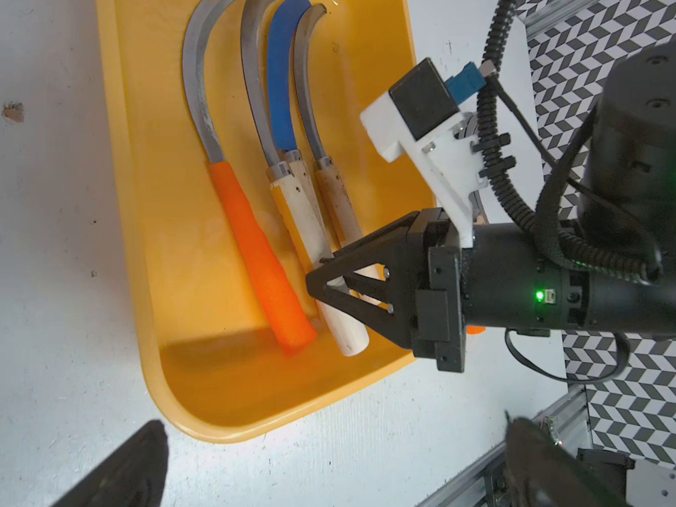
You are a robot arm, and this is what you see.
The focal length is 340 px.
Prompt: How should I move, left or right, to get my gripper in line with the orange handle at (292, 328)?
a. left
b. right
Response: a. left

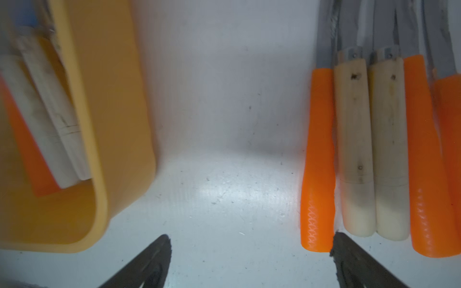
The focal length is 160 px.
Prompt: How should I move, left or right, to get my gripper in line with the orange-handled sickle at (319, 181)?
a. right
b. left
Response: a. right

